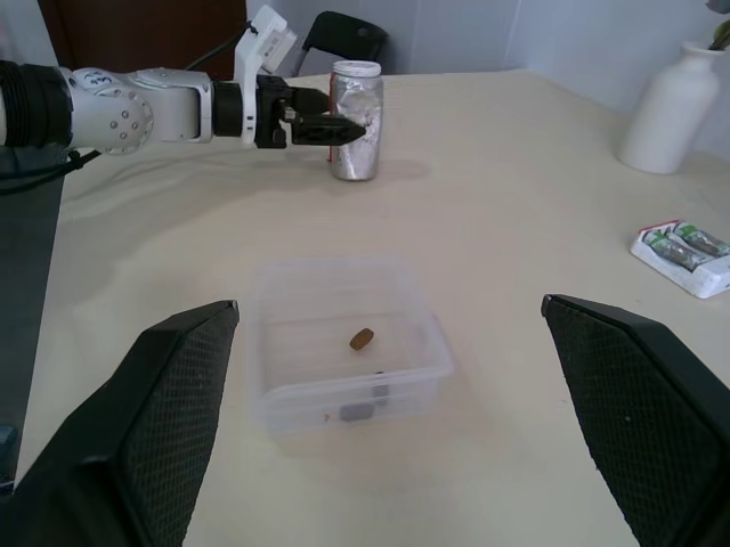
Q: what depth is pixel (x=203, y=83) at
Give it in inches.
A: The camera is 14.9 in from pixel (x=203, y=83).
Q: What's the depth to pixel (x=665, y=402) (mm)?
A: Estimated at 65 mm.
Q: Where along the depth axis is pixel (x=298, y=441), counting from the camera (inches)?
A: 9.6 in.
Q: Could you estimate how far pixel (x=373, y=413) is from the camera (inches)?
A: 9.8 in or so.
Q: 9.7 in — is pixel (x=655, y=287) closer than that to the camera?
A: No.
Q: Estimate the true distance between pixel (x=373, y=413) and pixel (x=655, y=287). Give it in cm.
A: I get 28.0 cm.
